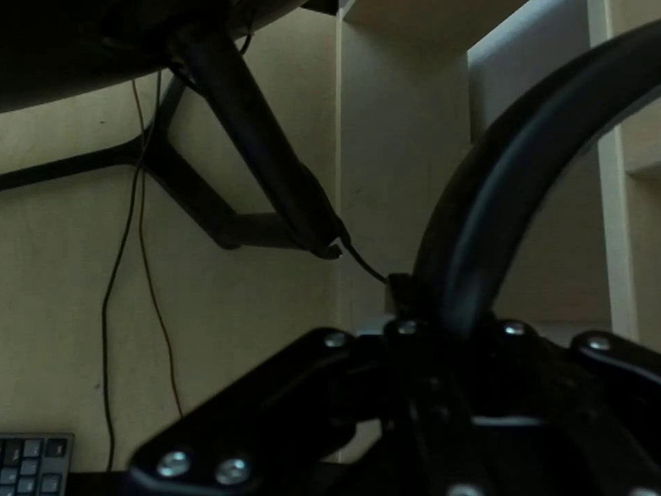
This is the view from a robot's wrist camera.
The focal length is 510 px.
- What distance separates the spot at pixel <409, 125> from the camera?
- 0.848 m
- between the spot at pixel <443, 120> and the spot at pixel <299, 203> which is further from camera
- The spot at pixel <443, 120>
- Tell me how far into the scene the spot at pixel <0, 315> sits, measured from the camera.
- 0.611 m
